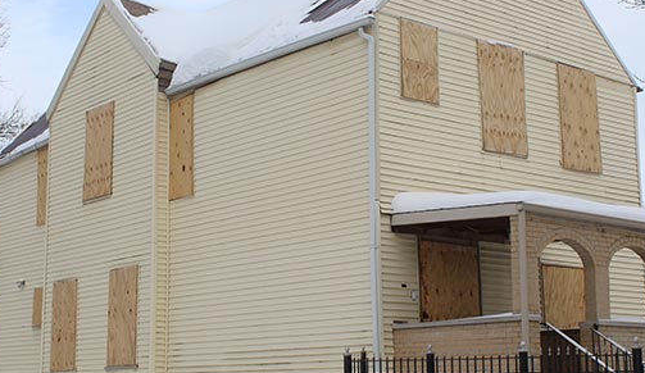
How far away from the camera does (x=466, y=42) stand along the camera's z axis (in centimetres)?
1826

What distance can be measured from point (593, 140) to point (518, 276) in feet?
20.4

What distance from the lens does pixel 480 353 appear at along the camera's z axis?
14785 millimetres

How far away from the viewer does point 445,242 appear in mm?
17169

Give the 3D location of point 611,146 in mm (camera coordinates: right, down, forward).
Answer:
(5539, -763, 20409)

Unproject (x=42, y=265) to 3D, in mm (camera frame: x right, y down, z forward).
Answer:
(-6232, 1773, 23920)

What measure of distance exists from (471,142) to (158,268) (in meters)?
6.37

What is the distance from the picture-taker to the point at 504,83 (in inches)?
734

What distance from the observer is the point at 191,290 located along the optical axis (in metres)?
19.5

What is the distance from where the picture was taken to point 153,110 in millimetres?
20611

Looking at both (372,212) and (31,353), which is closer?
(372,212)

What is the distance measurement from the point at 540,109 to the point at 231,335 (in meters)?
6.80

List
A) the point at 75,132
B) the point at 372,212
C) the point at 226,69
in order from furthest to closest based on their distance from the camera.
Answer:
the point at 75,132, the point at 226,69, the point at 372,212

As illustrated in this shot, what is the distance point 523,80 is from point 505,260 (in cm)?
333

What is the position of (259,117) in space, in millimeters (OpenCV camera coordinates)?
(-1095, -1208, 18651)

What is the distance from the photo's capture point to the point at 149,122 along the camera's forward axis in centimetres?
2067

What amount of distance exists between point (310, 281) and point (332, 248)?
713 mm

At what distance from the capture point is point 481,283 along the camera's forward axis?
17655 millimetres

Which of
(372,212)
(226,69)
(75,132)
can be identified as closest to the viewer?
(372,212)

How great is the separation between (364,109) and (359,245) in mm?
2134

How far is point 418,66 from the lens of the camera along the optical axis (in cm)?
1737

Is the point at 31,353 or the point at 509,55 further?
the point at 31,353

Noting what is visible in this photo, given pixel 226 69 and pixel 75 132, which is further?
pixel 75 132
